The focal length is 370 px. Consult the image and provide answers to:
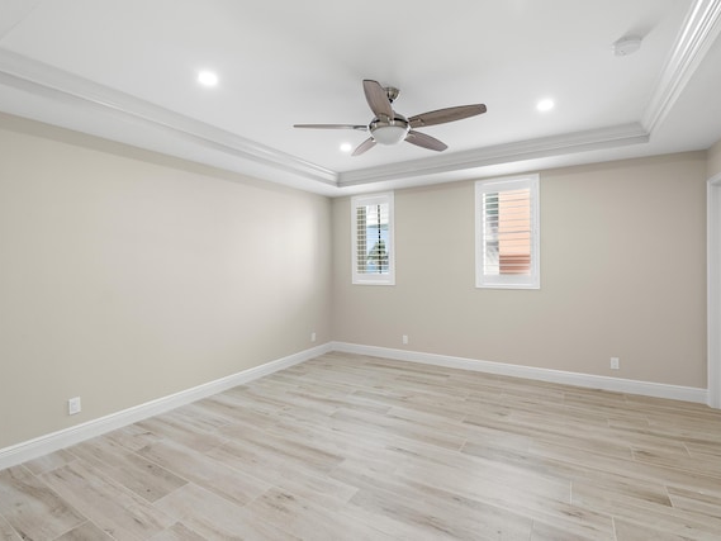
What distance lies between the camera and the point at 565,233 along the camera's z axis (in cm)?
427

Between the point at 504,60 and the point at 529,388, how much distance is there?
133 inches

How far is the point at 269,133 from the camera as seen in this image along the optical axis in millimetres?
3668

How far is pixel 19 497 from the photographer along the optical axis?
235 cm

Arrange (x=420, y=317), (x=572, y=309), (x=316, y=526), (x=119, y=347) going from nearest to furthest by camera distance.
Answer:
(x=316, y=526), (x=119, y=347), (x=572, y=309), (x=420, y=317)

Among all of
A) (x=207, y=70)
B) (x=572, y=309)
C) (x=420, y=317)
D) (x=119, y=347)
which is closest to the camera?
(x=207, y=70)

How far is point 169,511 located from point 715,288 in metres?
4.88

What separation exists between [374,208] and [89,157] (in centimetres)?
357

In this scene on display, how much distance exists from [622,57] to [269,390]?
4.30m

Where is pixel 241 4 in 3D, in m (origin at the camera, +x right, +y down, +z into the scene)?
(-0.60, -1.34, 1.88)

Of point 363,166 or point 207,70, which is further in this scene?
point 363,166

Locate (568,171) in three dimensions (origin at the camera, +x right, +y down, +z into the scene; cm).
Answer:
(240, -114, 423)

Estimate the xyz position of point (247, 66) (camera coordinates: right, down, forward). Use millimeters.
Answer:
(-737, -1339, 2442)

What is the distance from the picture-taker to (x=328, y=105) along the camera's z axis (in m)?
3.05

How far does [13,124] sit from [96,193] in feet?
2.21

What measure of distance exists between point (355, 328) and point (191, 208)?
9.89 ft

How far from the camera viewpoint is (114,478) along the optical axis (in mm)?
2536

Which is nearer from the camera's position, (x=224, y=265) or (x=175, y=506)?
(x=175, y=506)

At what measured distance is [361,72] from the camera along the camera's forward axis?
8.29 feet

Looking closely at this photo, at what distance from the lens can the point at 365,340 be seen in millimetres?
5781

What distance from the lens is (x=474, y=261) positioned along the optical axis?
15.9 feet

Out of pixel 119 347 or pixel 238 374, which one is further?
pixel 238 374

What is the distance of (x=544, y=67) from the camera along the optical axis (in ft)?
8.08
